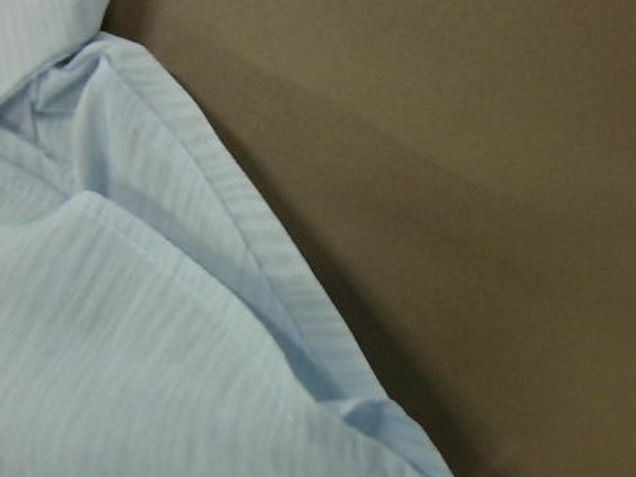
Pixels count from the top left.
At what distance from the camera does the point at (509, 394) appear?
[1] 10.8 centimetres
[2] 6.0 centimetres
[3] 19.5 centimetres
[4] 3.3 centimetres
[3] 19.5 centimetres
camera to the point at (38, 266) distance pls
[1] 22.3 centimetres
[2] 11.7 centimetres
[1] 22.3 centimetres
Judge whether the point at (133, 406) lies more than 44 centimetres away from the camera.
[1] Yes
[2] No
[2] No
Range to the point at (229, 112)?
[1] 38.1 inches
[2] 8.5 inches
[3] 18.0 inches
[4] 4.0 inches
[2] 8.5 inches
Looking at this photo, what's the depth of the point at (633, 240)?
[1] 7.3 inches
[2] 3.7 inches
[1] 7.3 inches
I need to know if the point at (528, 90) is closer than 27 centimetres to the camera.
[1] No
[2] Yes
[2] Yes
